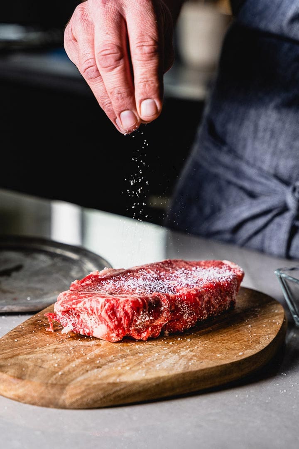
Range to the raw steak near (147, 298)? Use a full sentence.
From where the picture was taken, the raw steak near (147, 298) is about 32.2 in away.
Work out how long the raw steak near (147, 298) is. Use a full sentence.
End to end, the raw steak near (147, 298) spans about 7.9 in.
